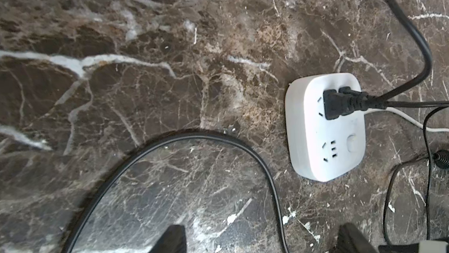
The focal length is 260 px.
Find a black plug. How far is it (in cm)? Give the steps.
Location: (343, 101)
Edges: (324, 105), (371, 97)
Apparent size = sqrt((371 - 324)**2 + (105 - 97)**2) = 48 px
Actual size ~ 4.7 cm
Distance = focal length * actual size / apparent size = 260 * 4.7 / 48 = 25.5 cm
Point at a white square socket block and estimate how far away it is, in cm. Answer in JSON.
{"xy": [327, 144], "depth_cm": 26.0}
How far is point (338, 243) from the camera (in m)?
0.094
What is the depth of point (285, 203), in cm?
26.2
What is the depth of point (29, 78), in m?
0.148
